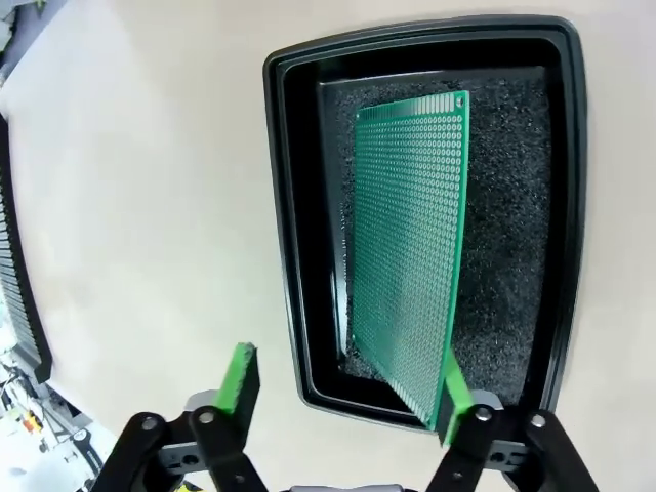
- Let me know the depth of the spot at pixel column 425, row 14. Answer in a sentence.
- From the lens, the spot at pixel column 425, row 14 is about 14.7 centimetres away.
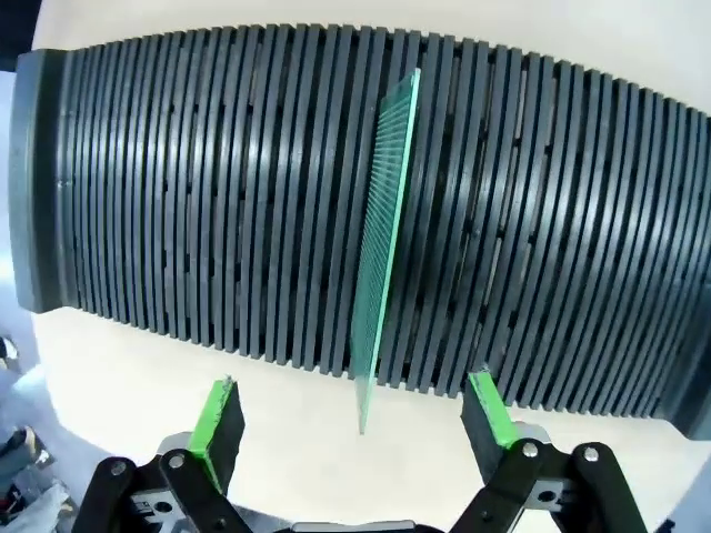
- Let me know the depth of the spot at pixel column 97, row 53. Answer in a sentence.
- From the lens, the spot at pixel column 97, row 53 is about 18.5 centimetres away.
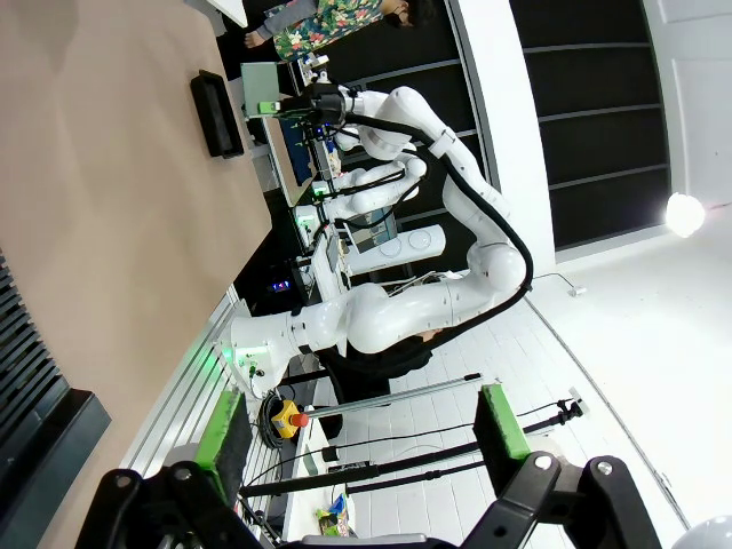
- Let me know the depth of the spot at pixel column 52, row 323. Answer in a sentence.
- From the lens, the spot at pixel column 52, row 323 is about 28.0 centimetres away.
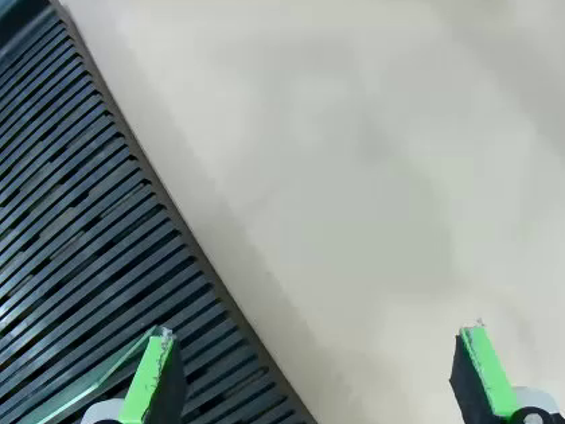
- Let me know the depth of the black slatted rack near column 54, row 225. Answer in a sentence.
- From the lens, the black slatted rack near column 54, row 225 is about 25.5 centimetres away.
